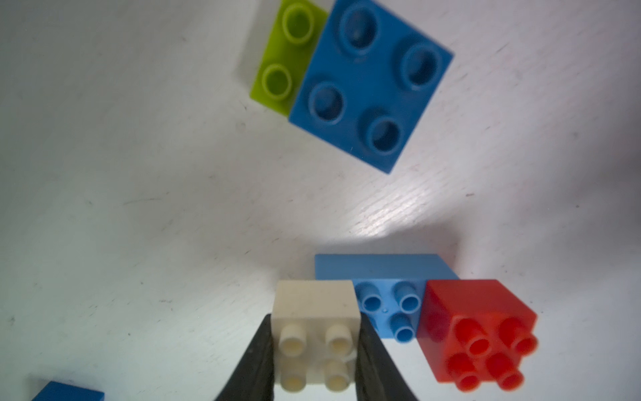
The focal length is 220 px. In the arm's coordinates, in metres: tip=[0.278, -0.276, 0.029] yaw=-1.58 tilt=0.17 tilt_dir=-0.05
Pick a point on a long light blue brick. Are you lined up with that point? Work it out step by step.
Long light blue brick: pixel (381, 269)
Where the gripper would land: (317, 325)
Error right in the image: about 0.028 m
Error up in the image: about 0.019 m
Image right, in the arm's axes = (cos(yaw), sin(yaw)) = (cos(-1.58), sin(-1.58)) = (-0.009, -1.000)
Image up, in the arm's axes = (-sin(yaw), cos(yaw)) = (1.000, -0.009)
Move = error right * image right + error up * image up = 0.028 * (-0.009, -1.000) + 0.019 * (1.000, -0.009) = (0.019, -0.028) m
Target = tip + move = (0.278, -0.276) + (0.019, -0.028) = (0.297, -0.304) m
Length of the move = sqrt(0.019^2 + (-0.028)^2) = 0.034 m
Lined up (within 0.02 m)? 0.034 >= 0.02, so no
